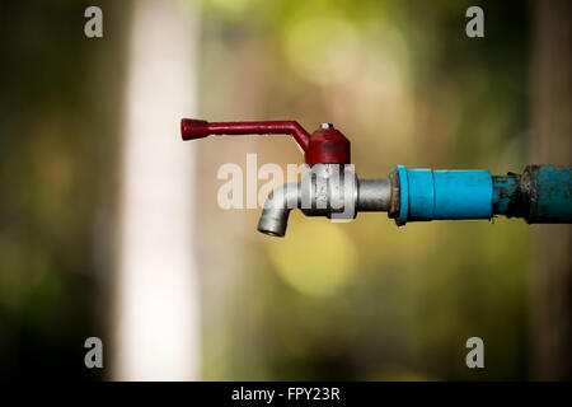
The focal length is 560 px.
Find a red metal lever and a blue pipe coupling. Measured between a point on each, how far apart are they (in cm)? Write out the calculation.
Red metal lever: at (310, 145), depth: about 31.4 cm
Blue pipe coupling: at (444, 195), depth: about 30.3 cm
Difference in the image plane: about 7.6 cm
Depth difference = 31.4 - 30.3 = 1.1 cm
Distance = sqrt(difference in the image plane^2 + depth difference^2) = sqrt(7.6^2 + 1.1^2) = 7.7 cm
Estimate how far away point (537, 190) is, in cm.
30.0
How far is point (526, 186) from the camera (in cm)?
30.4
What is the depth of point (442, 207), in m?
0.30
